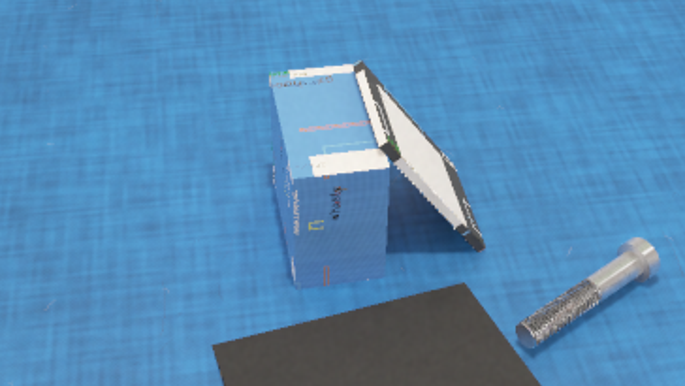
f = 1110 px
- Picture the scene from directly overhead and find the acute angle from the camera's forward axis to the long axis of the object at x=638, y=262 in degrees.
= 52
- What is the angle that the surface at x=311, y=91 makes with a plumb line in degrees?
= 90
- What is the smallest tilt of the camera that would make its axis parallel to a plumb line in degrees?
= 47
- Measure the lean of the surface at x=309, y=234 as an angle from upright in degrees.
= 0
